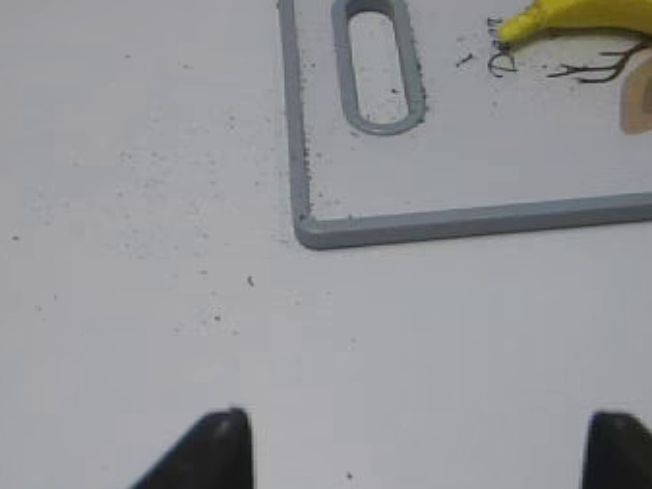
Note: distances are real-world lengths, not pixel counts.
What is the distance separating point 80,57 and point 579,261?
281mm

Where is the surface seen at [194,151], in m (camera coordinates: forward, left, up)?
(0.460, 0.063, 0.044)

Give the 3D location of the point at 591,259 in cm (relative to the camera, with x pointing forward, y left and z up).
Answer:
(40.1, -11.4, -0.7)

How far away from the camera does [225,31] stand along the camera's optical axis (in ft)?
1.681

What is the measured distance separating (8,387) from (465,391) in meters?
0.179

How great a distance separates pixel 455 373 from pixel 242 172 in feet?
0.475

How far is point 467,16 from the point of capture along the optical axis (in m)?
0.501

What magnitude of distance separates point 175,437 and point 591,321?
0.171m

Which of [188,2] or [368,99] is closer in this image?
[368,99]

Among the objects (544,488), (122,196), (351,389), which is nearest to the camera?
(544,488)

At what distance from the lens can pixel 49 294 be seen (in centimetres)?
41.4

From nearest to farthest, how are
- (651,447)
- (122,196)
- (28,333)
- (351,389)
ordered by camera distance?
(651,447), (351,389), (28,333), (122,196)

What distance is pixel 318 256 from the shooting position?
0.415 metres

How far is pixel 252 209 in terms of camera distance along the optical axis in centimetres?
43.5

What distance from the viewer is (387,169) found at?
1.440ft

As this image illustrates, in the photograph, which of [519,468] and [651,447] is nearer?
[651,447]

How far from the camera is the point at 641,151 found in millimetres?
433

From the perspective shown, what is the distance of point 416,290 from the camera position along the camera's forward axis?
0.399 metres

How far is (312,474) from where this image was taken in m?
0.353

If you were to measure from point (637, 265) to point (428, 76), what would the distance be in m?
0.147

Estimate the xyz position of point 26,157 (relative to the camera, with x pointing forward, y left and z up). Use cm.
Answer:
(46.5, 14.2, 4.1)

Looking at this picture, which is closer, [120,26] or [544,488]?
[544,488]

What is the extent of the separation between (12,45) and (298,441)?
284 millimetres
